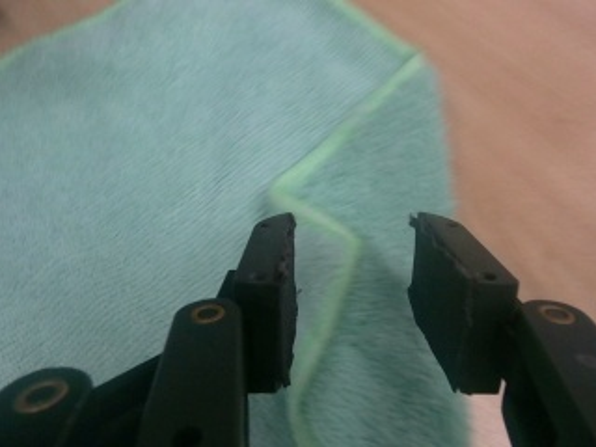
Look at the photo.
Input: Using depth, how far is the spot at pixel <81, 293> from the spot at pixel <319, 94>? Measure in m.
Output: Roughly 0.115 m.
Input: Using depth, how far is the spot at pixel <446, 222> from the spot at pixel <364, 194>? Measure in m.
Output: Roughly 0.054 m.
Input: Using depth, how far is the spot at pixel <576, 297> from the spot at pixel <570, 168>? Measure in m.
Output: Roughly 0.050 m.
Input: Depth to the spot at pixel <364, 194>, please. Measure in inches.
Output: Roughly 5.8 in.
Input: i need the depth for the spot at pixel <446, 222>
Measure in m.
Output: Roughly 0.095 m.
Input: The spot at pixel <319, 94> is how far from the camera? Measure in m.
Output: Roughly 0.165 m.
